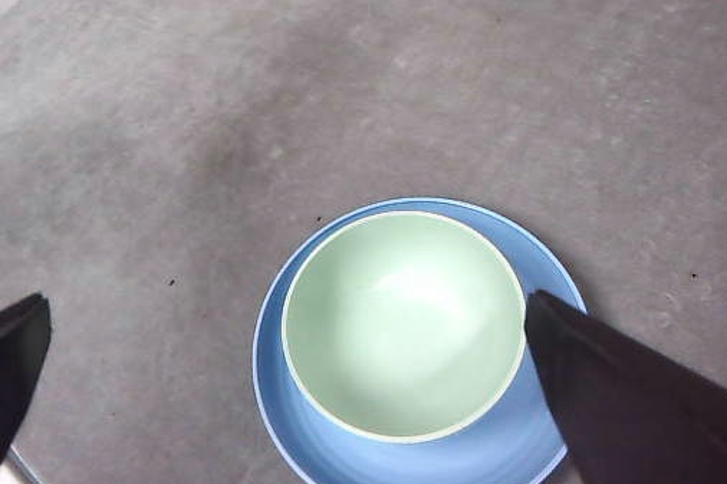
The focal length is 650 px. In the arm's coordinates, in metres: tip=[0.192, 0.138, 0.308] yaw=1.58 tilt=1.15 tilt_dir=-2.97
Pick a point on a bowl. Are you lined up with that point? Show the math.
Bowl: pixel (404, 323)
Going straight down, the gripper lands: below the picture
Offset right in the picture ~ -0.015 m
Offset up in the picture ~ 0.142 m
Picture right, in the arm's axes = (cos(yaw), sin(yaw)) = (cos(1.58), sin(1.58)) = (-0.009, 1.000)
Picture up, in the arm's axes = (-sin(yaw), cos(yaw)) = (-1.000, -0.009)
Move = offset right * picture right + offset up * picture up = -0.015 * (-0.009, 1.000) + 0.142 * (-1.000, -0.009) = (-0.142, -0.016) m
Target = tip + move = (0.192, 0.138) + (-0.142, -0.016) = (0.050, 0.122) m
Distance to move = sqrt((-0.142)**2 + (-0.016)**2) = 0.143 m
Lined up (within 0.02 m)? 0.143 >= 0.02, so no
